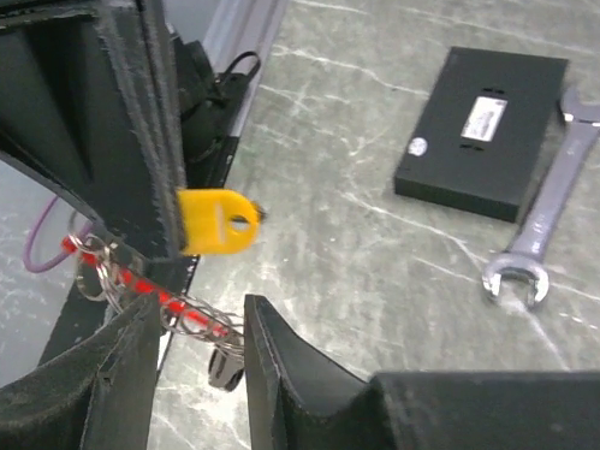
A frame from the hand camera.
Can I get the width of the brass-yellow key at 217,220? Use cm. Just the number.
2.5
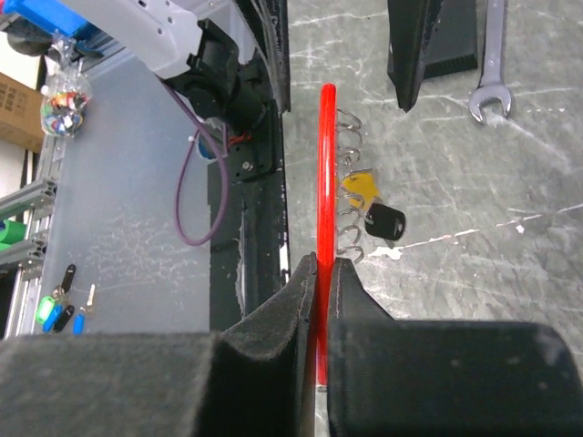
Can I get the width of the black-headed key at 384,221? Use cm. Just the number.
3.5
